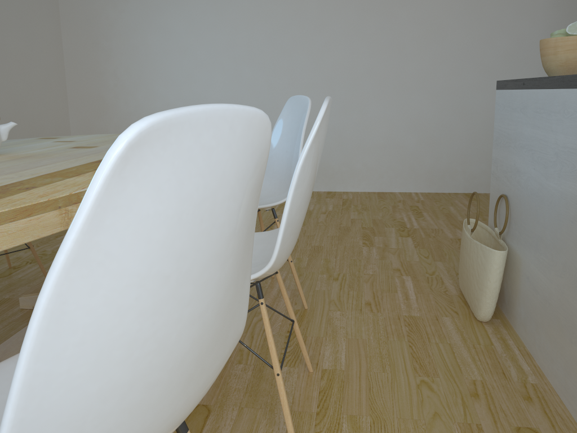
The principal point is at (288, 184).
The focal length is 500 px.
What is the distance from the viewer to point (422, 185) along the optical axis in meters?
4.54

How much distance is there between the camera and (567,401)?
1.45m

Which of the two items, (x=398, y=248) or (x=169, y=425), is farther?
(x=398, y=248)

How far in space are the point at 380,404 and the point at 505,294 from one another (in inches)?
34.1

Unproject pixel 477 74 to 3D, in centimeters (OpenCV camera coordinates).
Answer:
(163, -96, 430)

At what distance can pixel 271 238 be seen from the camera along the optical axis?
154 centimetres

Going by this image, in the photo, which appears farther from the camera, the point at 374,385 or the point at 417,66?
the point at 417,66

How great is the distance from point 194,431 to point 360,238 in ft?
6.40

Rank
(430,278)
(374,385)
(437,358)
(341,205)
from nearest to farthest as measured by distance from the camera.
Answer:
(374,385) < (437,358) < (430,278) < (341,205)

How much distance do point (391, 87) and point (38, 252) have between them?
3.08 metres

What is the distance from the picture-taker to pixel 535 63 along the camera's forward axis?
4.23 m

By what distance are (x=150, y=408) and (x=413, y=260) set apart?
2.33m

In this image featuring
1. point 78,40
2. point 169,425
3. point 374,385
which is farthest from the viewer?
point 78,40

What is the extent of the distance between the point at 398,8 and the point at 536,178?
299 cm

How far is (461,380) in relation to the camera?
1594mm

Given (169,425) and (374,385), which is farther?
(374,385)

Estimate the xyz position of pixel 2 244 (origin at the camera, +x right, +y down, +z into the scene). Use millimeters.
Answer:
(-476, 99, 829)

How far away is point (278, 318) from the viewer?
2.05 metres

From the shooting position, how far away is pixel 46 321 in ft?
1.38

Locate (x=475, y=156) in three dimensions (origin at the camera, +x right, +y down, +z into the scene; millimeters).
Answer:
(1660, -254, 4431)

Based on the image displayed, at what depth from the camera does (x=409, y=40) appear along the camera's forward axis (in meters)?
4.33

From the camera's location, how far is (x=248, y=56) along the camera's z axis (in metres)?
4.53

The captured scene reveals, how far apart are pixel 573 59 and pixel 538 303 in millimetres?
864
